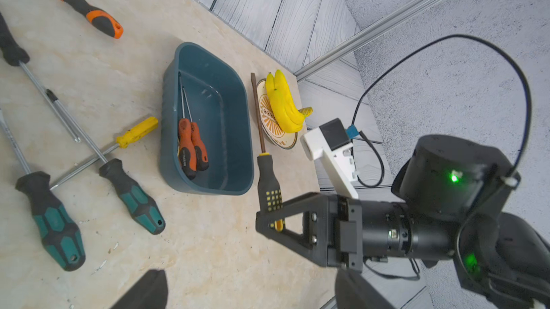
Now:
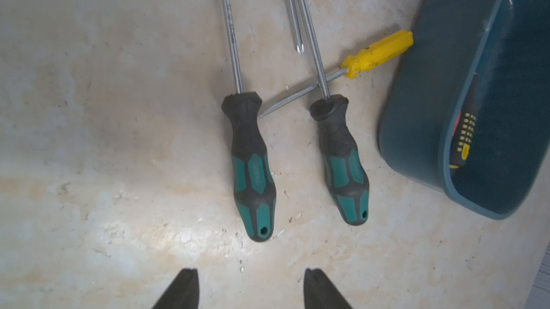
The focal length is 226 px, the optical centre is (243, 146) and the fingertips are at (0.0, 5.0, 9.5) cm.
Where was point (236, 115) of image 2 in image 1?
[28, 188]
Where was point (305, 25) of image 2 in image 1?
[74, 127]
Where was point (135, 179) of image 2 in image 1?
out of view
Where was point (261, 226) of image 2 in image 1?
[70, 255]
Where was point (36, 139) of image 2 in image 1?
out of view
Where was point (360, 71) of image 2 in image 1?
[128, 143]
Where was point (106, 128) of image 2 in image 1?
out of view
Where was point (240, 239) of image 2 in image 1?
[63, 282]
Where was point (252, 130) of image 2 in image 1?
[44, 194]
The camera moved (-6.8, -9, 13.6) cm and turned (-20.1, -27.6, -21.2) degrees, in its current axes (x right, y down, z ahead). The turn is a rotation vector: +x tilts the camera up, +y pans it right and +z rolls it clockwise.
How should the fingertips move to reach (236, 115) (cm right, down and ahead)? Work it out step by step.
In image 1: (28, 188)
Lens distortion: small, but non-square pixels can throw off triangulation
Depth by eye: about 14.4 cm
Right of the camera = (x - centre x) * depth / focal length = (236 - 243) * 14.4 / 226 = -0.4 cm
Down from the camera = (y - centre y) * depth / focal length = (115 - 146) * 14.4 / 226 = -2.0 cm
Offset = (right, down, depth) - fingertips = (-0.4, -2.0, 14.4) - (0.0, 5.0, 9.5) = (-0.4, -7.0, 4.9) cm
Between the fingers? no
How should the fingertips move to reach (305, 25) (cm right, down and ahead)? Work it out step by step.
In image 1: (74, 127)
Lens distortion: small
With the camera's turn undone = (74, 127) rotated by (20.1, 27.6, 21.2) degrees = (225, 15)
Shift in x = 225 - 305 = -80 px
Pixels from centre = 225 - 243 = -18 px
Depth = (focal length * move right - pixels from centre * move ahead) / shift = (226 * (-6.8) - (-18) * 13.6) / (-80) = (-1536.8 - (-244.8)) / (-80) = -1292 / (-80) = 16.1 cm
Right of the camera: about 4.4 cm
Down from the camera: about -8.1 cm
Offset = (right, down, depth) - fingertips = (4.4, -8.1, 16.1) - (0.0, 5.0, 9.5) = (4.4, -13.1, 6.6) cm
Between the fingers? no
